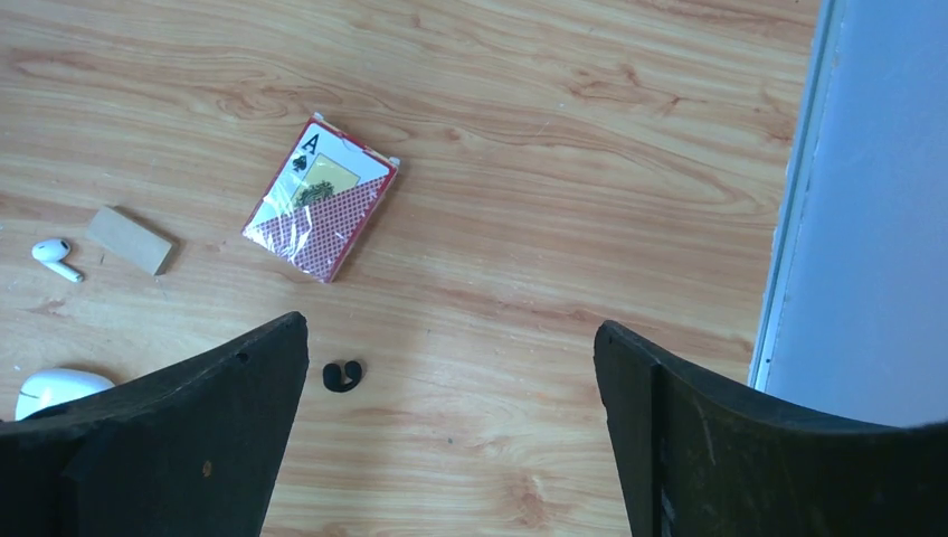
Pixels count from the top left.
Looking at the image, does the white earbud near (50,251) sit to the right of the end effector?
no
What's the along-axis gap between the gripper tips and the black earbud near (333,383) (centimetres)? No need to be exact. Say it as you would aloud.
seven centimetres
what is distance of the white earbud near (50,251) to the camera
Give it in centimetres. No need to be exact. Say it as you would aloud.
thirty-one centimetres
What's the sideways correction so the jaws line up with the black earbud near (333,383) (centimetres)? No need to be exact. Say it as you would aloud.
left nine centimetres
